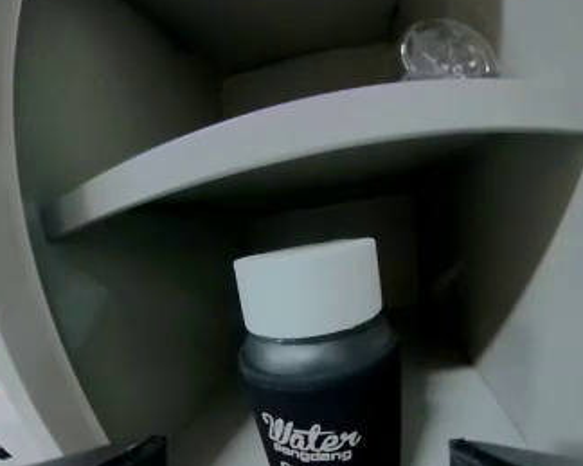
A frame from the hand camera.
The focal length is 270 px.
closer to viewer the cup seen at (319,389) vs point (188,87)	cup seen at (319,389)
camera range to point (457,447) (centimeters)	5.3
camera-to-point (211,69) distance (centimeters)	43.2
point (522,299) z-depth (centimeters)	15.5
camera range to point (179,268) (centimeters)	25.3
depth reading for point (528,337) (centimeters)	14.4
